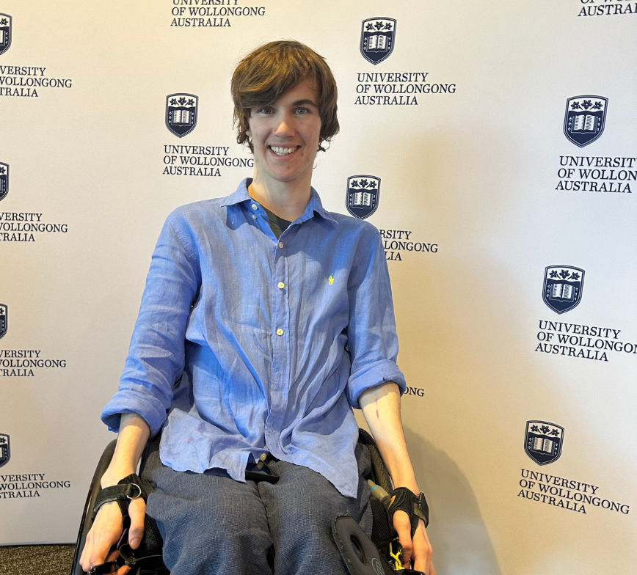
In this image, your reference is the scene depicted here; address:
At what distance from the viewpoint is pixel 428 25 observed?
176cm

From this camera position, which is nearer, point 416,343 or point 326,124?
point 326,124

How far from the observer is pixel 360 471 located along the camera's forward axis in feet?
3.90

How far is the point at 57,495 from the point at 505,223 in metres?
1.80

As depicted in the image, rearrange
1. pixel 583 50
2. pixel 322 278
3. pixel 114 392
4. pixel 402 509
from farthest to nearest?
pixel 114 392 > pixel 583 50 > pixel 322 278 > pixel 402 509

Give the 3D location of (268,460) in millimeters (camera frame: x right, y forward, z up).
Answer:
(-103, 1178, -361)

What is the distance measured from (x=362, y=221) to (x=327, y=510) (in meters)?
0.71

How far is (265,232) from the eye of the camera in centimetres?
131

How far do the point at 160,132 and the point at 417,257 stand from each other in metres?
0.95

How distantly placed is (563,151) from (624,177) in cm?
19

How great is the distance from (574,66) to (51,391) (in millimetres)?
1970

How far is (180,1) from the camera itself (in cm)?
184

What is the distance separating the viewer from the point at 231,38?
72.7 inches

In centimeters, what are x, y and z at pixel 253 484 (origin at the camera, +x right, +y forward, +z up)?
(-13, 110, -38)

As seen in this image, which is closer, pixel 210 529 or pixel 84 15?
pixel 210 529

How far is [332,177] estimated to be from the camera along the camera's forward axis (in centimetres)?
190

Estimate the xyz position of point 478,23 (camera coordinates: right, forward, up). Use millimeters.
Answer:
(485, 1719, 802)

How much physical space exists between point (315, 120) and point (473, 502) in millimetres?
1385

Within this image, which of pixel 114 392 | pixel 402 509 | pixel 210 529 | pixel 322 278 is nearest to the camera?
pixel 210 529

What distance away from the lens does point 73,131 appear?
6.06ft

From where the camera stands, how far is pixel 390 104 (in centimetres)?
183

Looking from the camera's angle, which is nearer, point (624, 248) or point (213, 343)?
point (213, 343)

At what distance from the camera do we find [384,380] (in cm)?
129
